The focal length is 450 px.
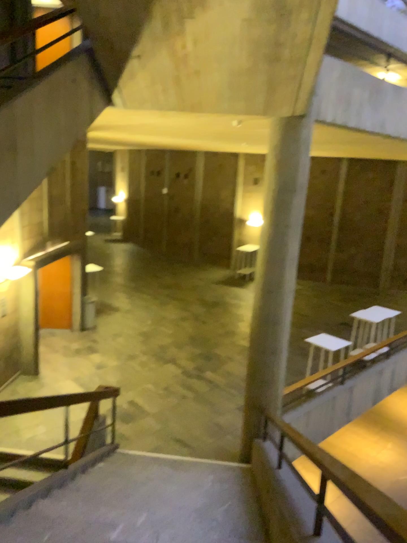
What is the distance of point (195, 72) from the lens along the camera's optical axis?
15.8 feet

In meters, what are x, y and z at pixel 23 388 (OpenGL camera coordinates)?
(-1.66, -1.13, -4.20)

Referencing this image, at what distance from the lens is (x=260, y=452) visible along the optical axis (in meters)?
4.41

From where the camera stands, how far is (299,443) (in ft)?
8.59

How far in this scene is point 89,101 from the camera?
4.75m

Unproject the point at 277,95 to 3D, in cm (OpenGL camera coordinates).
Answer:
(81, 184, -491)

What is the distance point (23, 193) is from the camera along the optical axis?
362 cm

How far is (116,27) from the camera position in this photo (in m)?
4.22

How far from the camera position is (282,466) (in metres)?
3.57

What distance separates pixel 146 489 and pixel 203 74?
13.8 ft

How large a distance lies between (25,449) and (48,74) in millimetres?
3191

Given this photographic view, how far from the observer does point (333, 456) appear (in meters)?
2.10

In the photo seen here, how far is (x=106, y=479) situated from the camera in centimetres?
435

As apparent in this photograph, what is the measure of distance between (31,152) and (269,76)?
8.25ft

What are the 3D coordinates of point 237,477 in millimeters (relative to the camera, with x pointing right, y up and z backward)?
(375, -2282, -4902)

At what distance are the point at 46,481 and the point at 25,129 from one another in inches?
115
